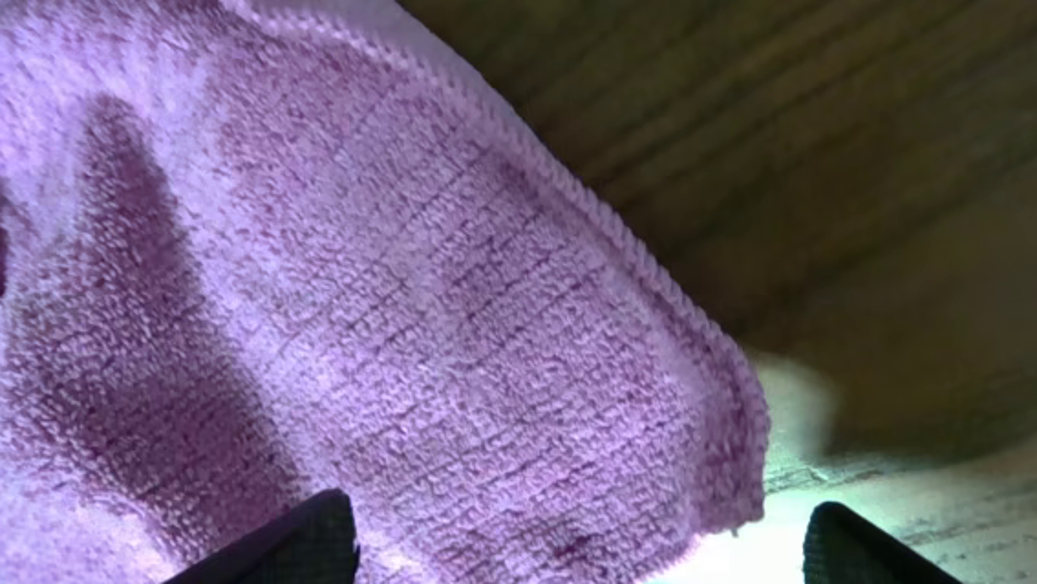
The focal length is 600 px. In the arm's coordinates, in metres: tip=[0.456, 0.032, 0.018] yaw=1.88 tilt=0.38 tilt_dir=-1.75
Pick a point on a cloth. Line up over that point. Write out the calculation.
Cloth: at (333, 301)
Spot straight below the gripper: (617, 476)
Offset right in the image ≈ -0.064 m
Offset up in the image ≈ 0.031 m
Image right, in the arm's axes = (cos(yaw), sin(yaw)) = (cos(1.88), sin(1.88)) = (-0.304, 0.953)
Image up, in the arm's axes = (-sin(yaw), cos(yaw)) = (-0.953, -0.304)
Move = offset right × image right + offset up × image up = -0.064 × (-0.304, 0.953) + 0.031 × (-0.953, -0.304) = (-0.010, -0.070) m
New position = tip + move = (0.456, 0.032) + (-0.010, -0.070) = (0.446, -0.038) m
Length of the move = √((-0.010)² + (-0.070)²) = 0.071 m
Lined up already (within 0.02 m)? 0.071 ≥ 0.02, so no
